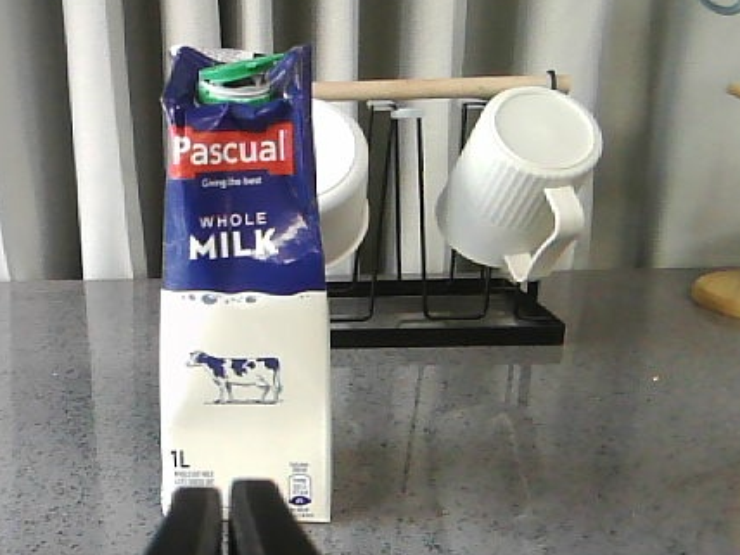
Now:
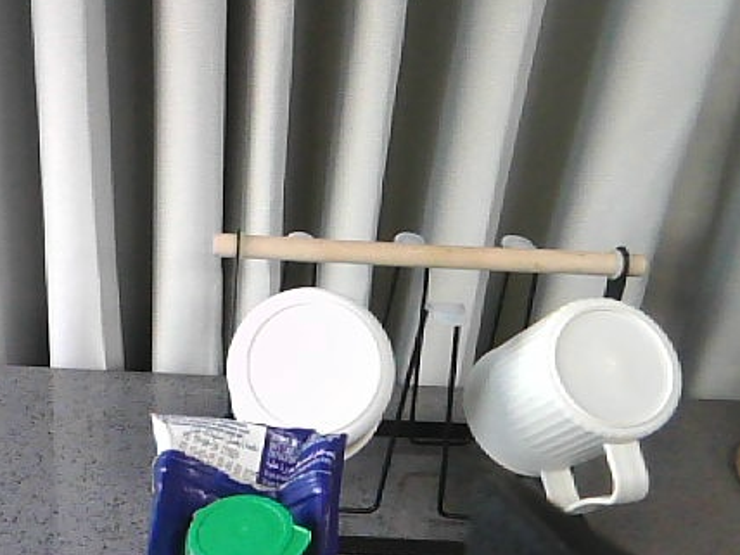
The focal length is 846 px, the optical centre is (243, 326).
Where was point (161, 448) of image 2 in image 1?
[178, 53]
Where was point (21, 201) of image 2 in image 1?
[55, 132]
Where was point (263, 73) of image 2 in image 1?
out of view
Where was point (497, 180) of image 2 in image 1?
[452, 72]
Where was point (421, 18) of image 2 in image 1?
out of view
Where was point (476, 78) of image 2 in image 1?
out of view
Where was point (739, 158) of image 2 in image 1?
[658, 50]
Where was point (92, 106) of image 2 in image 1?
[112, 32]
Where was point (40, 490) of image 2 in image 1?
[82, 331]
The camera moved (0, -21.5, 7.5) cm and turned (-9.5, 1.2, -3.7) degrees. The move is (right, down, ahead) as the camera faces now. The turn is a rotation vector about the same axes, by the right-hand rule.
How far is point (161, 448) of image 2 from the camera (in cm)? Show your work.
Match in image 1: (178, 53)
Lens distortion: small
With the camera's turn undone = (178, 53) rotated by (9.5, -1.2, 3.7) degrees = (179, -117)
Disparity in y = -117 - 448 = -565 px
Pixels from centre = -117 - 326 = -443 px
Depth = (focal length × move down - pixels from centre × move ahead) / disparity = (846 × (-21.5) - (-443) × 7.5) / (-565) = (-18189 - (-3322.5)) / (-565) = -14866.5 / (-565) = 26.3 cm
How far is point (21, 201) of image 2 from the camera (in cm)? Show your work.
Match in image 1: (55, 132)
Lens distortion: small
With the camera's turn undone = (55, 132) rotated by (9.5, -1.2, 3.7) degrees = (44, -38)
Disparity in y = -38 - 201 = -239 px
Pixels from centre = -38 - 326 = -364 px
Depth = (focal length × move down - pixels from centre × move ahead) / disparity = (846 × (-21.5) - (-364) × 7.5) / (-239) = (-18189 - (-2730)) / (-239) = -15459 / (-239) = 64.7 cm
